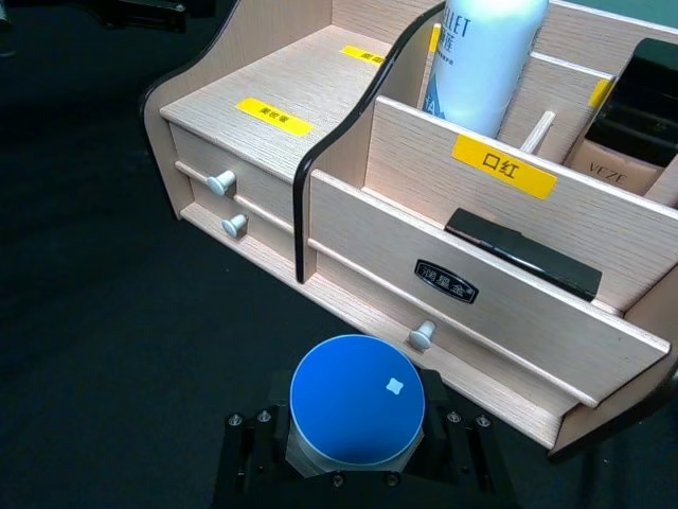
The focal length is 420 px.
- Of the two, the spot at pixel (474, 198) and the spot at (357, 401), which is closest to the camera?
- The spot at (357, 401) sits closer.
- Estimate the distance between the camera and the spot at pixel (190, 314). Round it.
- I'd estimate 25 centimetres.
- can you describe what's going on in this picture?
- a light wood-grain organizer with dark curved edges and small drawers sits on a black surface, holding a few cosmetic-looking items and marked with yellow labels. at the bottom, a black gripper is by a round blue-topped object, and the view is tilted.
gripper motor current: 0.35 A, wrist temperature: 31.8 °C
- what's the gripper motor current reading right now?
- 0.35 A
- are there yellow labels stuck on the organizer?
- yes, several of them
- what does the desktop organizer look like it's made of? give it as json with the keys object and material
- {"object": "desktop organizer", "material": "wood or wood-look board"}
